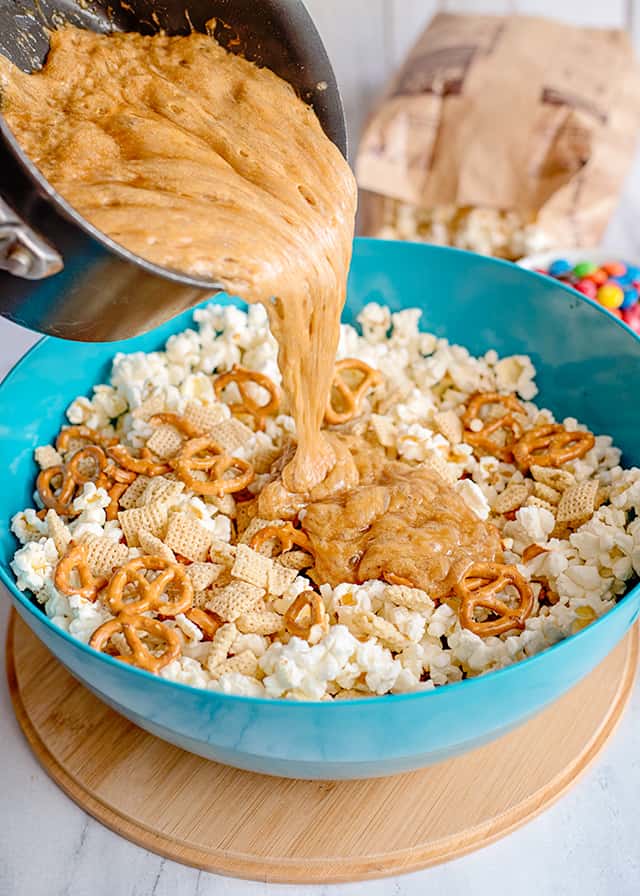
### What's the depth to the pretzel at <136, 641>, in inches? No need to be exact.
I'd say 32 inches.

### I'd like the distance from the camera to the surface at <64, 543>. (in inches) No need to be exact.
34 inches from the camera.

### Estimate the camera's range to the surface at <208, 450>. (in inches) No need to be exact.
It's 37 inches away.

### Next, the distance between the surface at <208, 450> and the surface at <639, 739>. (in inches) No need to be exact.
My estimate is 11 inches.

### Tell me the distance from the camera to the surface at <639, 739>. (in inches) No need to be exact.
Somewhere near 35 inches.

